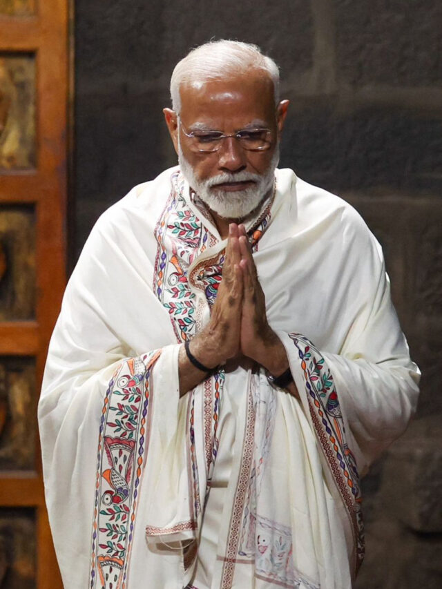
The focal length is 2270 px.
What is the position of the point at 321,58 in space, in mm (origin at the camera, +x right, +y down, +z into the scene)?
(319, -751, 7227)

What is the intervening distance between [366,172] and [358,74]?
314 millimetres

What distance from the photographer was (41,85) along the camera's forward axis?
6895 mm

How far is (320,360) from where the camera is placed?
5008 mm

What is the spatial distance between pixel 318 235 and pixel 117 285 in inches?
19.5

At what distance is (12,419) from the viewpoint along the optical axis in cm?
709

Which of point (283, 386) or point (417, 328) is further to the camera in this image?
point (417, 328)

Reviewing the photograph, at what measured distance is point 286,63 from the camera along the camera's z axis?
23.8 ft

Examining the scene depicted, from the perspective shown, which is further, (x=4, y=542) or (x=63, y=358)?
(x=4, y=542)

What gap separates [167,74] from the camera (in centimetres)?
723

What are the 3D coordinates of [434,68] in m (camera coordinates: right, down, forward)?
(0.68, -0.72, 7.23)

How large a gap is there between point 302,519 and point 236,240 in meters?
0.62

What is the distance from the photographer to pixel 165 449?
5.02 metres

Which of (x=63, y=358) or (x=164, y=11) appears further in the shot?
(x=164, y=11)

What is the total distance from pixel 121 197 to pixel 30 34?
2.11 ft

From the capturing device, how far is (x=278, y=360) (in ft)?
16.3

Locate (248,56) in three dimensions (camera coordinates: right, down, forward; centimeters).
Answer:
(6, -54, 515)

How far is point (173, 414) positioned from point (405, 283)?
97.7 inches

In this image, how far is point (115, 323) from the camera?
17.4 feet

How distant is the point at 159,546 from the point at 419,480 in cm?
243

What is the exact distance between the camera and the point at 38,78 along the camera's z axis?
22.6 ft
